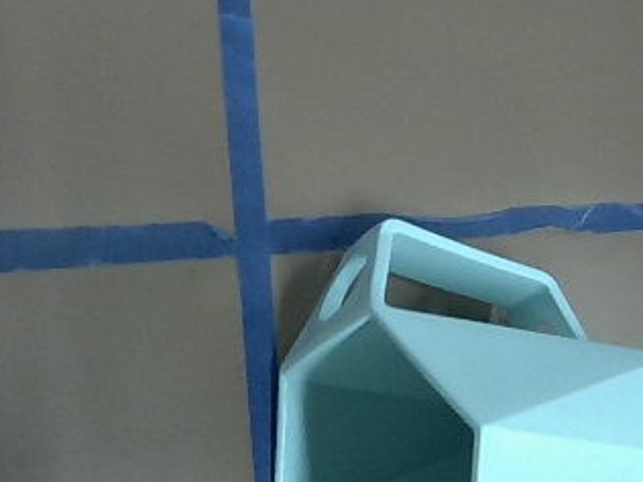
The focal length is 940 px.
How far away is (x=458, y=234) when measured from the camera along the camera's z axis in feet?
0.98

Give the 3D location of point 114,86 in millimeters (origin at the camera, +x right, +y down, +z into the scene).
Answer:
(-51, -39, 240)

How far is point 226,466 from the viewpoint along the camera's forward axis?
25.1 centimetres

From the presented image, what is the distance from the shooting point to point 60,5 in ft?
0.77

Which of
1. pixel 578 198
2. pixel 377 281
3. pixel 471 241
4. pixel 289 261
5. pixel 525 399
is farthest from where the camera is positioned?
pixel 578 198

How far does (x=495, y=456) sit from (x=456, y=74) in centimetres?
14.3

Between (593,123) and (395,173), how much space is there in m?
0.09

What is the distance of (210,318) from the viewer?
251mm

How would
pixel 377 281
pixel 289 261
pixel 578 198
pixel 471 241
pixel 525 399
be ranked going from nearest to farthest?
1. pixel 525 399
2. pixel 377 281
3. pixel 289 261
4. pixel 471 241
5. pixel 578 198

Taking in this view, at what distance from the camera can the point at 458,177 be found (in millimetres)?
301

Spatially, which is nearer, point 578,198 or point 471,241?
point 471,241

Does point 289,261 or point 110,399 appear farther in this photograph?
point 289,261

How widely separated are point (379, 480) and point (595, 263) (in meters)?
0.12

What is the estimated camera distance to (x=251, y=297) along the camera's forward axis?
10.16 inches

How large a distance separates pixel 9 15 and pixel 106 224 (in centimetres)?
5.4

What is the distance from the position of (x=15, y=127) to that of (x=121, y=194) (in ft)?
0.10

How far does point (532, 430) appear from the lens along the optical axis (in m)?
0.21

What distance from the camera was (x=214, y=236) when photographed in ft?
0.83

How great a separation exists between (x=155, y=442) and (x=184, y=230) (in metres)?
0.06

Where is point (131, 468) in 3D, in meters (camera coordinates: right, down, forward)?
(-0.048, 0.057, 0.237)

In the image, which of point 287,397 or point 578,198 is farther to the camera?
point 578,198

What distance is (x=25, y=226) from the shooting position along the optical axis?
22.7 cm

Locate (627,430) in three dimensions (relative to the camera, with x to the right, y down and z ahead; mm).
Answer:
(79, 49, 237)
